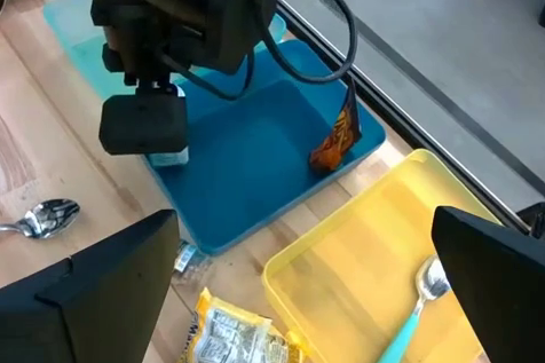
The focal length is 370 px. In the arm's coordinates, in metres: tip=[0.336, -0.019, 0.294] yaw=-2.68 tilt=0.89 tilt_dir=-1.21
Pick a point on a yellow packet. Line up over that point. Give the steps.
Yellow packet: pixel (237, 345)
Spot straight below the gripper: (256, 332)
Error right in the image ≈ -0.017 m
Error up in the image ≈ -0.012 m
Image right, in the arm's axes = (cos(yaw), sin(yaw)) = (cos(-2.68), sin(-2.68)) = (-0.895, -0.445)
Image up, in the arm's axes = (-sin(yaw), cos(yaw)) = (0.445, -0.895)
Move = error right * image right + error up * image up = -0.017 * (-0.895, -0.445) + (-0.012) * (0.445, -0.895) = (0.010, 0.018) m
New position = tip + move = (0.336, -0.019) + (0.010, 0.018) = (0.346, -0.001) m
Distance to move = sqrt(0.010^2 + 0.018^2) = 0.021 m
Lined up before the move (within 0.02 m)? 0.021 >= 0.02, so no
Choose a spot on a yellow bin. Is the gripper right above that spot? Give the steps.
Yellow bin: pixel (339, 277)
Spot straight below the gripper: (256, 332)
Error right in the image ≈ 0.094 m
Error up in the image ≈ 0.061 m
Image right, in the arm's axes = (cos(yaw), sin(yaw)) = (cos(-2.68), sin(-2.68)) = (-0.895, -0.445)
Image up, in the arm's axes = (-sin(yaw), cos(yaw)) = (0.445, -0.895)
Move = error right * image right + error up * image up = 0.094 * (-0.895, -0.445) + 0.061 * (0.445, -0.895) = (-0.057, -0.096) m
New position = tip + move = (0.336, -0.019) + (-0.057, -0.096) = (0.279, -0.115) m
Distance to move = sqrt((-0.057)^2 + (-0.096)^2) = 0.112 m
Lined up (within 0.02 m)? 0.112 >= 0.02, so no
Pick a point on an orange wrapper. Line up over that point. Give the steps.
Orange wrapper: pixel (325, 156)
Spot straight below the gripper: (256, 332)
Error right in the image ≈ 0.075 m
Error up in the image ≈ 0.189 m
Image right, in the arm's axes = (cos(yaw), sin(yaw)) = (cos(-2.68), sin(-2.68)) = (-0.895, -0.445)
Image up, in the arm's axes = (-sin(yaw), cos(yaw)) = (0.445, -0.895)
Move = error right * image right + error up * image up = 0.075 * (-0.895, -0.445) + 0.189 * (0.445, -0.895) = (0.017, -0.203) m
New position = tip + move = (0.336, -0.019) + (0.017, -0.203) = (0.353, -0.222) m
Distance to move = sqrt(0.017^2 + (-0.203)^2) = 0.204 m
Lined up before the move (within 0.02 m)? 0.204 >= 0.02, so no
